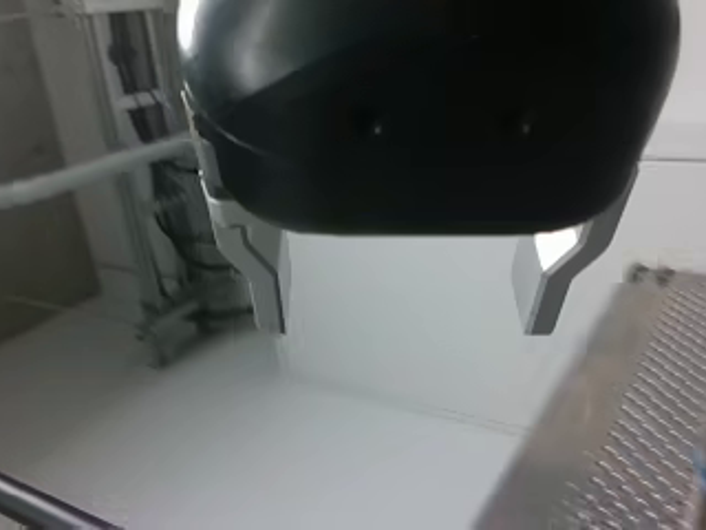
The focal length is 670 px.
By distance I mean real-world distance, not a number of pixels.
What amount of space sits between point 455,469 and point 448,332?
1.032ft

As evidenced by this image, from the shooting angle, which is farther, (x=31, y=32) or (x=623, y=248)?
(x=31, y=32)

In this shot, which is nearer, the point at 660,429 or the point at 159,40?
the point at 660,429

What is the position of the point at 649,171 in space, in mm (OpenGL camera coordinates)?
(546, 172, -1241)

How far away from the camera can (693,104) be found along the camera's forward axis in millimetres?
1182

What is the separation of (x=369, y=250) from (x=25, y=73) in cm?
149.4

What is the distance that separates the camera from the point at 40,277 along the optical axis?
2.56 m

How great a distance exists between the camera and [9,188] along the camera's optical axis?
5.219 feet

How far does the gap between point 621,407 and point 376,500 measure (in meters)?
0.96

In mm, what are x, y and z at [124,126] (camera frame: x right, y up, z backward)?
(-645, 389, -1917)

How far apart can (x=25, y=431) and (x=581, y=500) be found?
69.79 inches

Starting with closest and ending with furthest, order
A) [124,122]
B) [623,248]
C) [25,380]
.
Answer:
[623,248], [124,122], [25,380]

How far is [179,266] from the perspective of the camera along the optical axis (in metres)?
2.17

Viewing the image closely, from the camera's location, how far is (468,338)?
1.57 meters

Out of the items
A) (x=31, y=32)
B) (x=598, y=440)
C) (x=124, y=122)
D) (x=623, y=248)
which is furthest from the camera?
(x=31, y=32)

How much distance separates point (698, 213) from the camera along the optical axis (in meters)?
1.22

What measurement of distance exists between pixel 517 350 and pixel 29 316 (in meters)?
1.89

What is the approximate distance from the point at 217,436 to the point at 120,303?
3.682 feet

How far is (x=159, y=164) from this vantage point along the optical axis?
6.657 ft

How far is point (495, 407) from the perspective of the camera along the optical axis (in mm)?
1604

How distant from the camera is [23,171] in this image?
237.1cm

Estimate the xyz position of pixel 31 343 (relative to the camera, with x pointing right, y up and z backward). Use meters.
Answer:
(-1.137, -0.278, -2.383)

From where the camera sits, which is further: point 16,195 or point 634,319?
point 16,195
